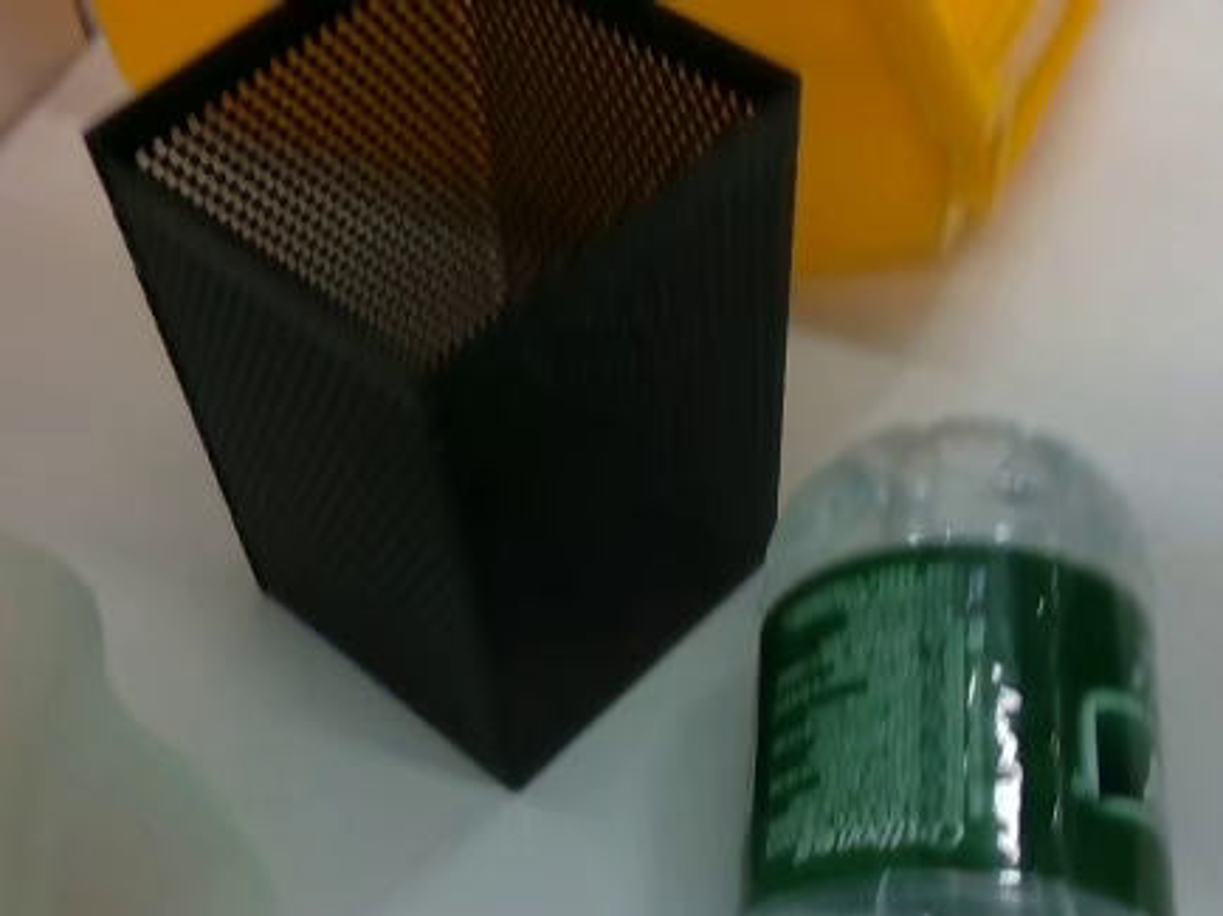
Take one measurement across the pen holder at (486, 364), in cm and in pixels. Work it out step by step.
Actual size ≈ 9.6 cm
Edges: (184, 393), (781, 393)
Apparent size = 781 − 184 = 597 px
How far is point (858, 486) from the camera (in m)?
0.258
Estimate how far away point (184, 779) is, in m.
0.248
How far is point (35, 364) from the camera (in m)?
0.369
